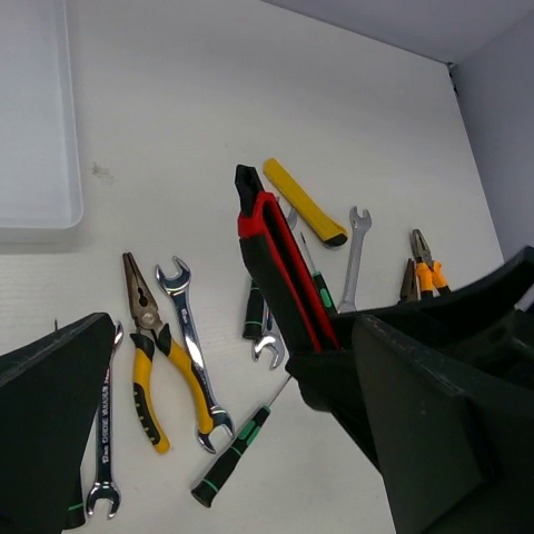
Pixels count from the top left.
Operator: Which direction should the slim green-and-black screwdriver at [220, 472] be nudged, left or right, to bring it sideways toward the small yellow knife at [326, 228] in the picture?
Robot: right
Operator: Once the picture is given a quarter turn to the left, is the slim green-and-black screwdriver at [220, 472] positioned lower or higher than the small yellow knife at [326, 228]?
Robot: lower
